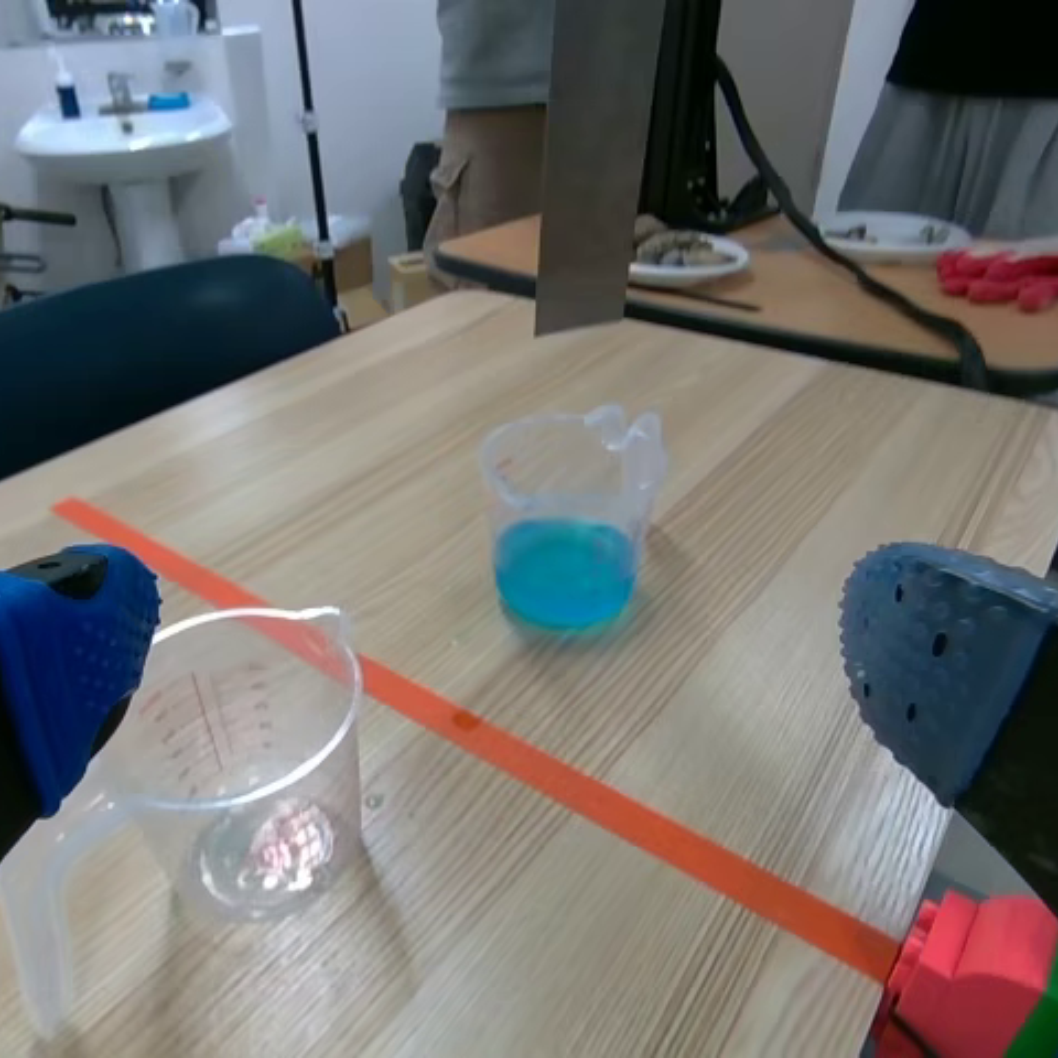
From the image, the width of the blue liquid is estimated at 7 cm.
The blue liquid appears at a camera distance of 43 cm.
